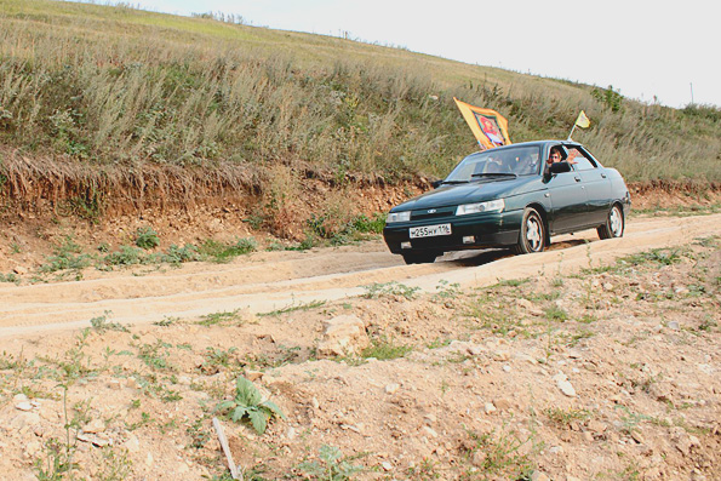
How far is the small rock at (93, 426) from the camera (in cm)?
305.1
